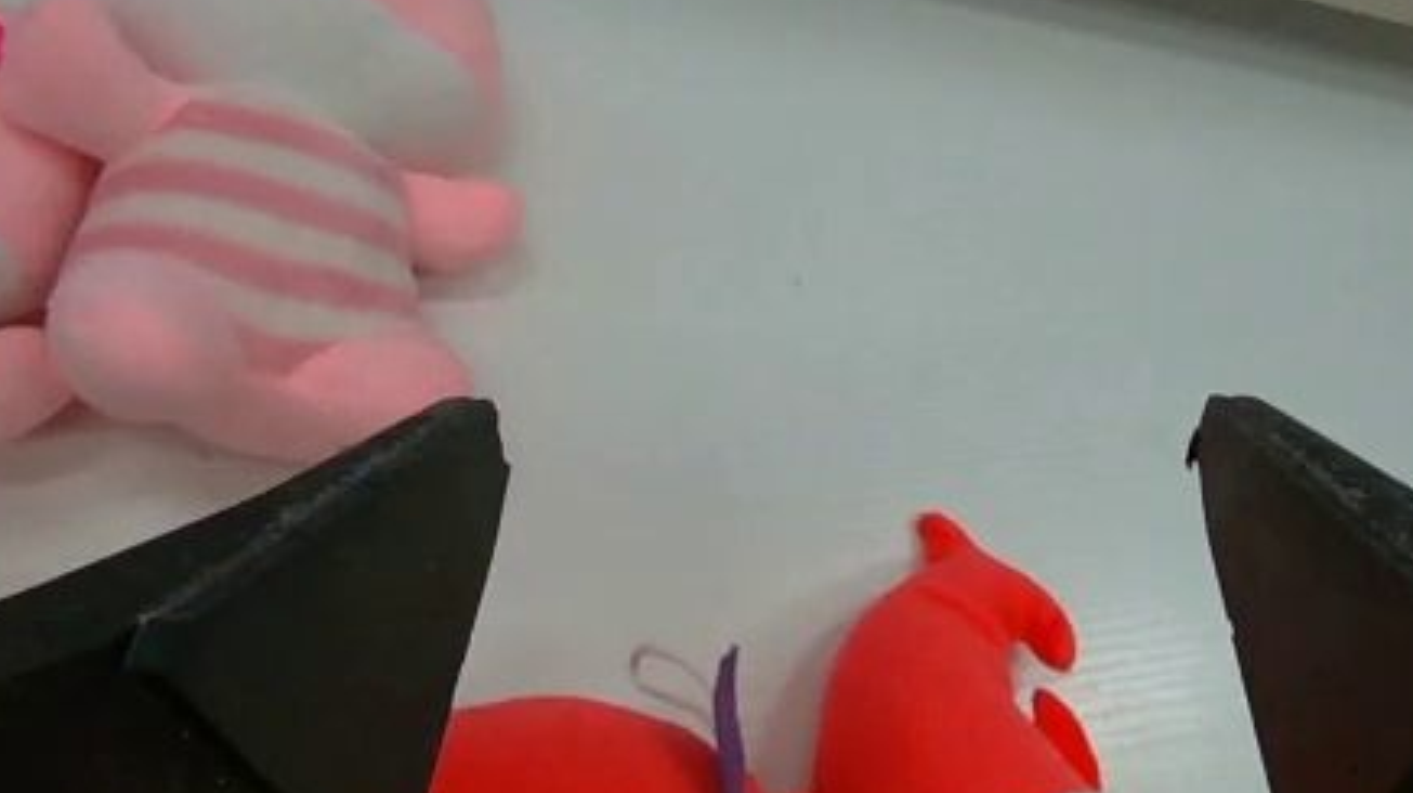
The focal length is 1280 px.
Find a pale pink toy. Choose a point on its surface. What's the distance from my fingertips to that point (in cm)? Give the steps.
Where the fingertips would meet: at (849, 417), depth ≈ 14.9 cm
Pale pink toy: at (264, 47), depth ≈ 31.2 cm
Ahead = object depth - fingertip depth = 31.2 - 14.9 = 16.3 cm
Right of the fingertips ≈ -15.1 cm
Down from the fingertips ≈ -7.3 cm
Distance = √(ahead² + right² + down²) = √(16.3² + (-15.1)² + (-7.3)²) = 23.4 cm
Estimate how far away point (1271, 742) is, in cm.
12.1
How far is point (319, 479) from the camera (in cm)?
11.3
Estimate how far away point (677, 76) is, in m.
0.45
